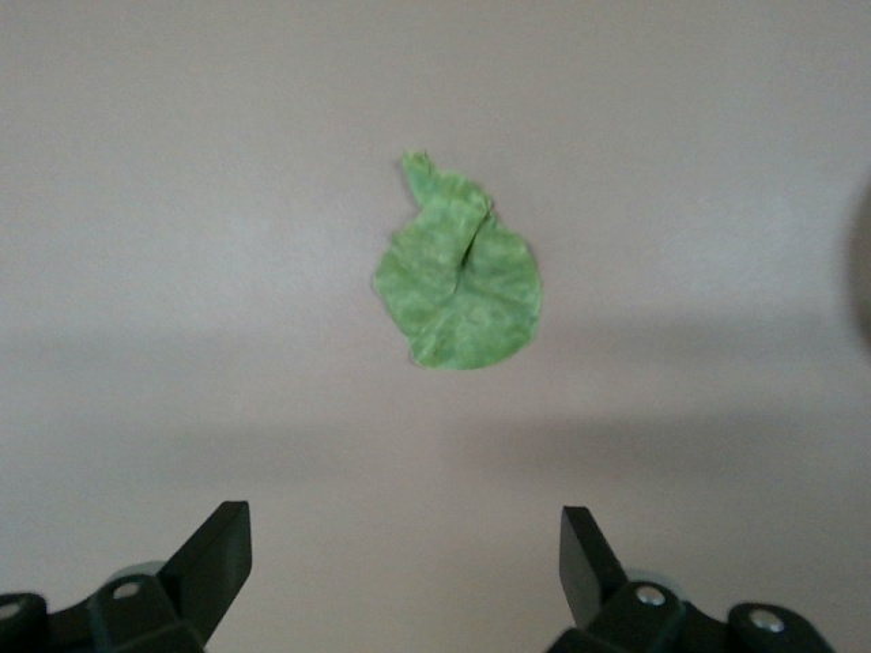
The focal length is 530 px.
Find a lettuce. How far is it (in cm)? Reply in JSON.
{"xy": [462, 279], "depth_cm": 35.0}
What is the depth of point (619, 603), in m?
0.10
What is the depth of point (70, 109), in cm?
36.8
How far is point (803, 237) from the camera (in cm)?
33.8
